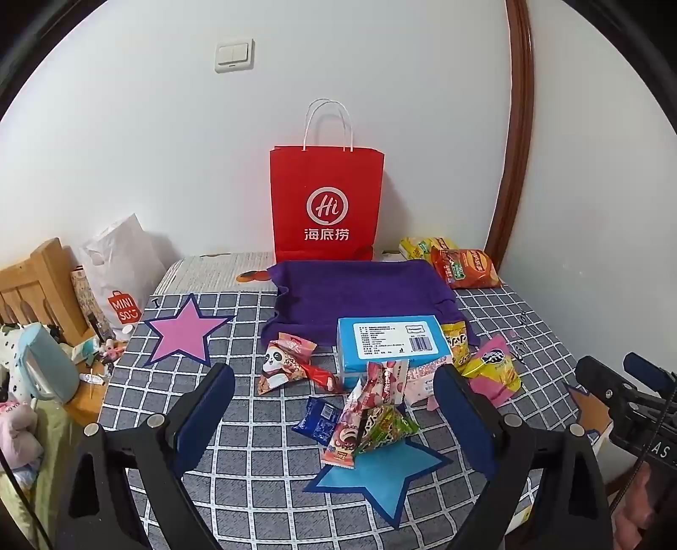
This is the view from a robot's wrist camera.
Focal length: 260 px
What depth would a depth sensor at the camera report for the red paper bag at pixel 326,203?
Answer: 51 centimeters.
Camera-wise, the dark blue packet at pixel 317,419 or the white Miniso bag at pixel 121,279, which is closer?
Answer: The dark blue packet.
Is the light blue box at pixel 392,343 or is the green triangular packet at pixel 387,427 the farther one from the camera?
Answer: The light blue box.
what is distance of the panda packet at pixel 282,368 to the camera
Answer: 33 centimeters.
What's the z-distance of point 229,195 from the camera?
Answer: 57 centimeters.
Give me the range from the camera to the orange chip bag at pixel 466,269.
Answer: 56 centimeters.
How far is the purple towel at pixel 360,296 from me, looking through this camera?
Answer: 52 centimeters.
